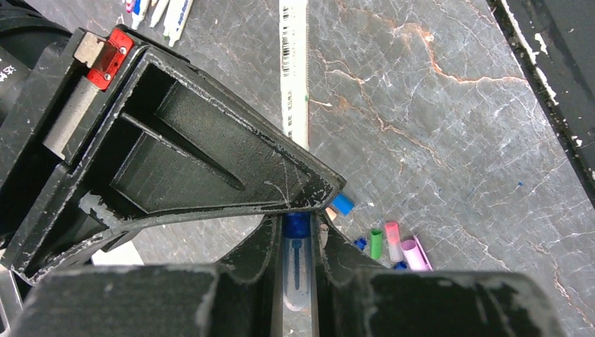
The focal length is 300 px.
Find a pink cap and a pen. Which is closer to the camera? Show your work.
Pink cap: pixel (391, 227), depth ≈ 30.0 cm
Pen: pixel (139, 17), depth ≈ 40.8 cm
Comparison: 30.0 < 40.8
Closer to the camera: pink cap
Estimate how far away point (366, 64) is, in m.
0.273
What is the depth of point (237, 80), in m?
0.355
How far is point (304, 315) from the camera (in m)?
0.418
